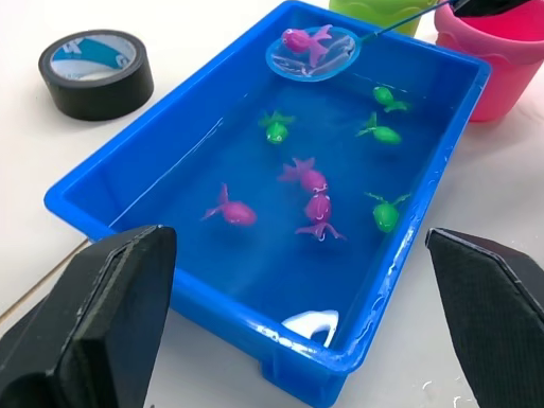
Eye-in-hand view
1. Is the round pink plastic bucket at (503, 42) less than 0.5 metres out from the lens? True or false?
True.
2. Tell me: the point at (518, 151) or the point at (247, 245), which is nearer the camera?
The point at (247, 245).
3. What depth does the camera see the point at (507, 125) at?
0.42 metres.
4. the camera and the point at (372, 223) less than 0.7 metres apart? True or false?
True.
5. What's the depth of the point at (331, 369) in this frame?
0.18 metres.
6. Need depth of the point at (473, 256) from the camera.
0.08 metres.
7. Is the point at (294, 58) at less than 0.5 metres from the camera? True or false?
True.
